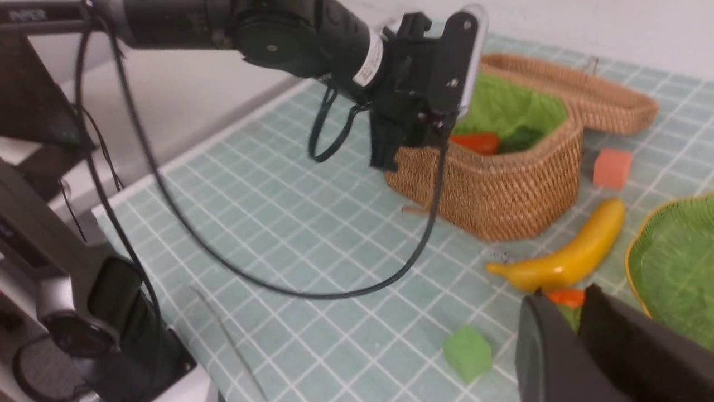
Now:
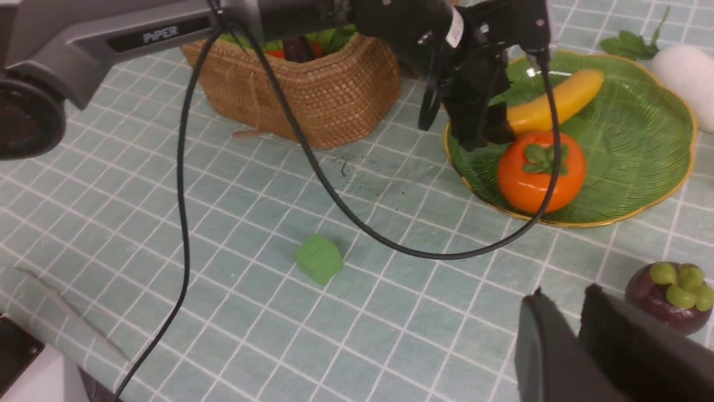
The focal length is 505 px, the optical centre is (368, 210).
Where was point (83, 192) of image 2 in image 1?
[258, 232]
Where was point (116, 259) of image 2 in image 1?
[275, 300]
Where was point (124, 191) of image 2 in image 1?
[293, 239]
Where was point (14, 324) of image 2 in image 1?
[177, 337]
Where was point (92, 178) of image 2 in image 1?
[268, 222]
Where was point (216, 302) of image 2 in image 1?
[357, 369]
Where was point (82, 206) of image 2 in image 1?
[255, 244]
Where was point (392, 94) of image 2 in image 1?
[569, 200]
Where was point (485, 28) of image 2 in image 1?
moved
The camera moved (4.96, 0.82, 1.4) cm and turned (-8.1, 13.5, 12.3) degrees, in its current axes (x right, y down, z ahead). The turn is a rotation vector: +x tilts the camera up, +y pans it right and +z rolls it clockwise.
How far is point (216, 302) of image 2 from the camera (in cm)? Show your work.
Same point in image 1: (357, 369)
Lens distortion: small
Corrected for the turn = (357, 369) rotated by (8.1, -13.5, -12.3) degrees = (265, 308)
Disparity in x = 265 - 216 = 49 px
Pixels from centre = 265 - 368 = -103 px
Depth = (focal length * move right - pixels from centre * move ahead) / disparity = (505 * 4.96 - (-103) * 1.4) / 49 = (2504.8 - (-144.2)) / 49 = 2649 / 49 = 54.1 cm
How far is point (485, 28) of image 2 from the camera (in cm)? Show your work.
Same point in image 1: it moved, so can't triangulate
Estimated depth: about 42.2 cm
